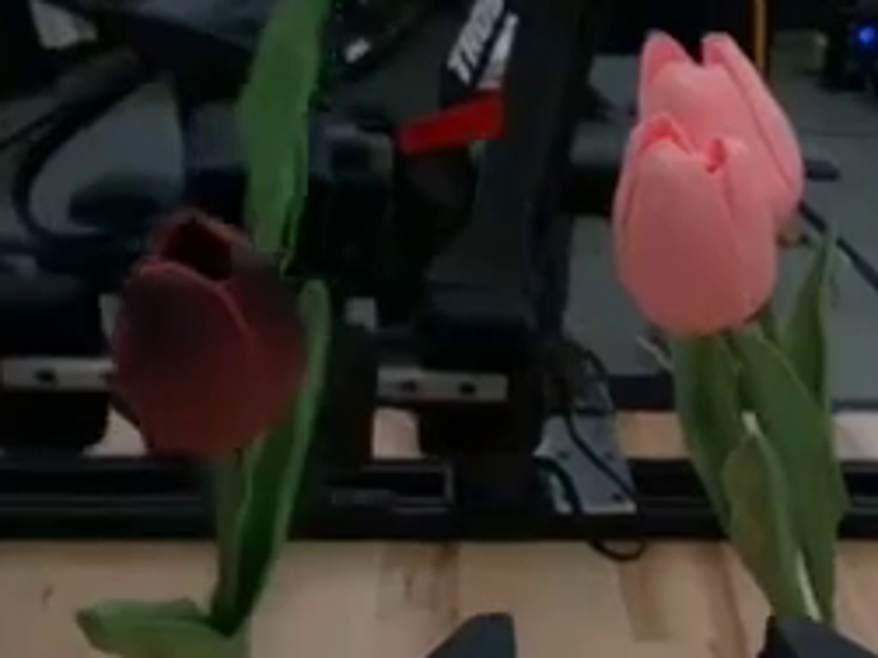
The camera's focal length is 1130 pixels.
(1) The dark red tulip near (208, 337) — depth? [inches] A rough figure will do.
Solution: 7
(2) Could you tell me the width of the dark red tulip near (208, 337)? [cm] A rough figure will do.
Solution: 3
